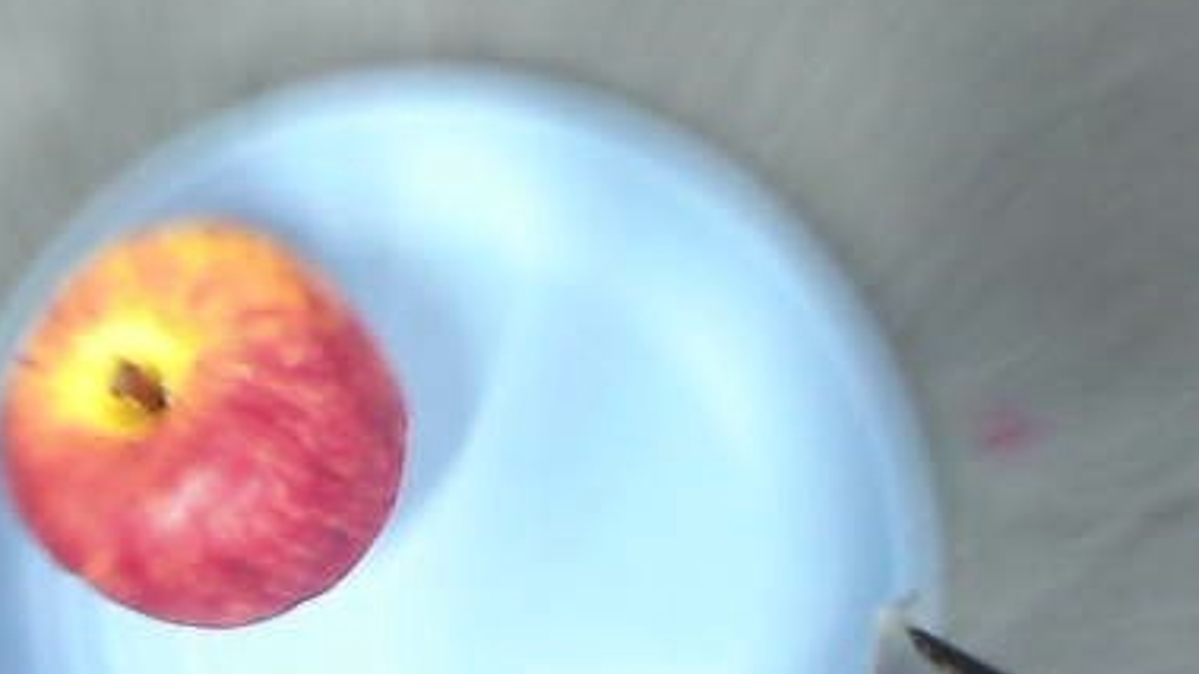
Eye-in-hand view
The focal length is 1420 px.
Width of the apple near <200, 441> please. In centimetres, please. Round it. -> ~7 centimetres.
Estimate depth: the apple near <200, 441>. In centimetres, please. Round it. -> ~25 centimetres.
